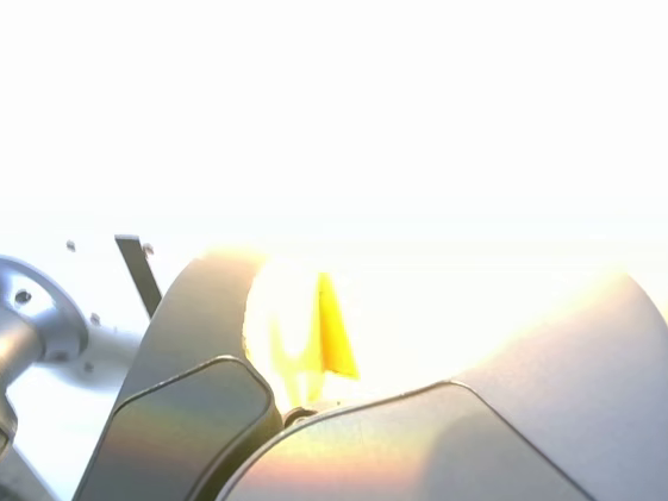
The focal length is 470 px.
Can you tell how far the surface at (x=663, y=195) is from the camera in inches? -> In this image, the depth of the surface at (x=663, y=195) is roughly 7.7 inches.
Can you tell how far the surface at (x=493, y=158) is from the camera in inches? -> In this image, the depth of the surface at (x=493, y=158) is roughly 8.1 inches.
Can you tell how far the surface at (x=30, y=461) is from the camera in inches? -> In this image, the depth of the surface at (x=30, y=461) is roughly 21.4 inches.
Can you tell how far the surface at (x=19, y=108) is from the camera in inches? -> In this image, the depth of the surface at (x=19, y=108) is roughly 10.2 inches.
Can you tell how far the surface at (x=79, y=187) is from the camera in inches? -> In this image, the depth of the surface at (x=79, y=187) is roughly 11.0 inches.
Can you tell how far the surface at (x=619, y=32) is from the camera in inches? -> In this image, the depth of the surface at (x=619, y=32) is roughly 6.7 inches.
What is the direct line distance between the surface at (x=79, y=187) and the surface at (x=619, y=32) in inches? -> A string stretched from the surface at (x=79, y=187) to the surface at (x=619, y=32) would measure 11.2 inches.
